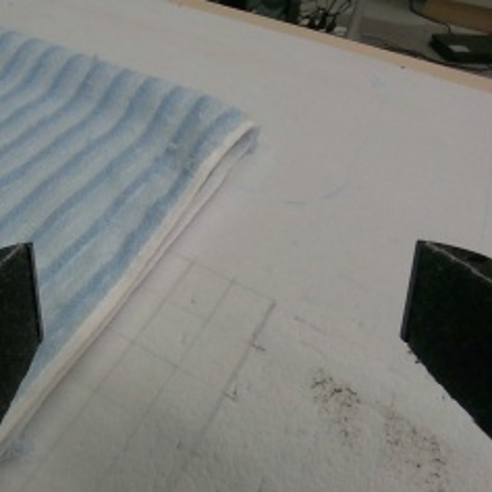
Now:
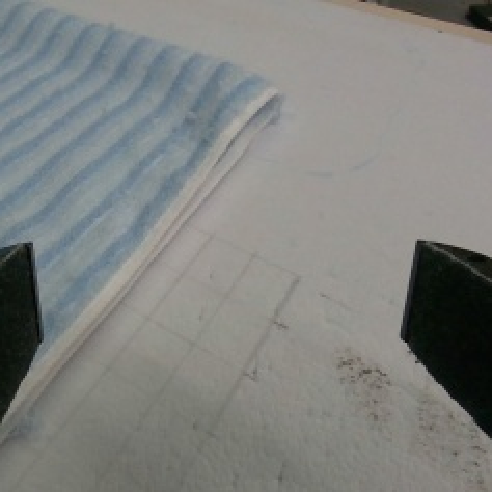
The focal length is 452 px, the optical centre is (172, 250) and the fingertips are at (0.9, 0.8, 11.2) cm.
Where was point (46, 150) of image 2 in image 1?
[33, 178]
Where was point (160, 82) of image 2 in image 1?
[143, 112]
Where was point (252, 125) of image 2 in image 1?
[230, 155]
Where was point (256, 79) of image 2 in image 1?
[234, 113]
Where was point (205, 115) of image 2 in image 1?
[186, 146]
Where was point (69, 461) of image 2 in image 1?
[59, 482]
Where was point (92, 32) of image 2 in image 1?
[77, 62]
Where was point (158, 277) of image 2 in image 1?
[143, 302]
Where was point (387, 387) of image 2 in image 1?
[356, 405]
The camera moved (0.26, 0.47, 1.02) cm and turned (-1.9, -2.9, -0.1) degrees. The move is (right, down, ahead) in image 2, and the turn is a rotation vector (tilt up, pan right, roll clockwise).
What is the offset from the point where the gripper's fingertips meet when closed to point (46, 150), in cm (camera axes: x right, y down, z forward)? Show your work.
Same point in image 1: (33, 178)
Lens distortion: small
Corrected for the turn = (33, 178) rotated by (1.9, 2.9, 0.1) degrees = (57, 163)
Disparity in y = 163 - 150 = 13 px
Pixels from centre = 163 - 250 = -87 px
Depth = (focal length * move down - pixels from centre * move ahead) / disparity = (452 * 0.47 - (-87) * 1.02) / 13 = (212.44 - (-88.74)) / 13 = 301.18 / 13 = 23.2 cm
Right of the camera = (x - centre x) * depth / focal length = (46 - 172) * 23.2 / 452 = -6.5 cm
Down from the camera = (y - centre y) * depth / focal length = (150 - 250) * 23.2 / 452 = -5.1 cm
From the fingertips = (right, down, depth) - fingertips = (-6.5, -5.1, 23.2) - (0.9, 0.8, 11.2) = (-7.4, -5.9, 12.0) cm
Would the fingertips close on that exact spot? no
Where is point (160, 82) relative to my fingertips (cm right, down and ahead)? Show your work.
Same point in image 1: (143, 112)
Lens distortion: small
Corrected for the turn = (143, 112) rotated by (1.9, 2.9, 0.1) degrees = (166, 96)
Disparity in y = 96 - 82 = 14 px
Pixels from centre = 96 - 250 = -154 px
Depth = (focal length * move down - pixels from centre * move ahead) / disparity = (452 * 0.47 - (-154) * 1.02) / 14 = (212.44 - (-157.08)) / 14 = 369.52 / 14 = 26.4 cm
Right of the camera = (x - centre x) * depth / focal length = (160 - 172) * 26.4 / 452 = -0.7 cm
Down from the camera = (y - centre y) * depth / focal length = (82 - 250) * 26.4 / 452 = -9.8 cm
From the fingertips = (right, down, depth) - fingertips = (-0.7, -9.8, 26.4) - (0.9, 0.8, 11.2) = (-1.6, -10.6, 15.2) cm
Would the fingertips close on that exact spot? no
